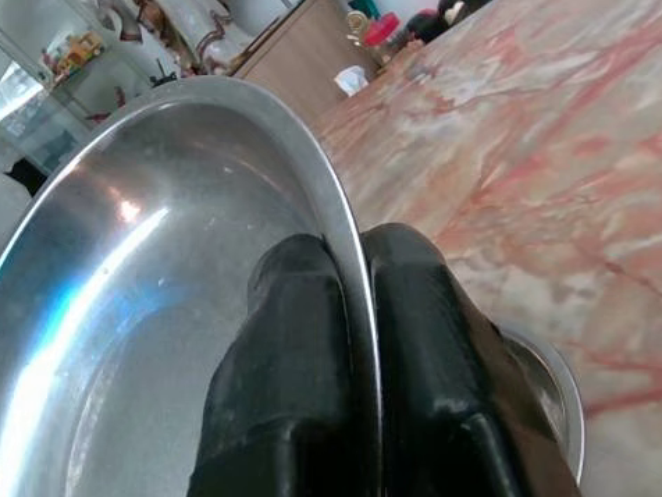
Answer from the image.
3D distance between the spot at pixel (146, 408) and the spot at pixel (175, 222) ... 6 centimeters
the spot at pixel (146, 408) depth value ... 16 centimeters
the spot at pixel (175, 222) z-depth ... 17 centimeters
